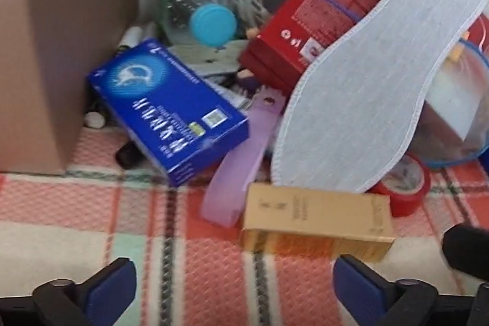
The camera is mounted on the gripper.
Q1. The cardboard box at x=294, y=221 — how wide is it in reality?
a. 1.2 centimeters
b. 0.7 centimeters
c. 3.5 centimeters
d. 2.1 centimeters
A1. c

Q2. Now find how far the cardboard box at x=294, y=221 is from the blue pack at x=175, y=118.
a. 16.6 centimeters
b. 8.9 centimeters
c. 57.9 centimeters
d. 31.0 centimeters
A2. b

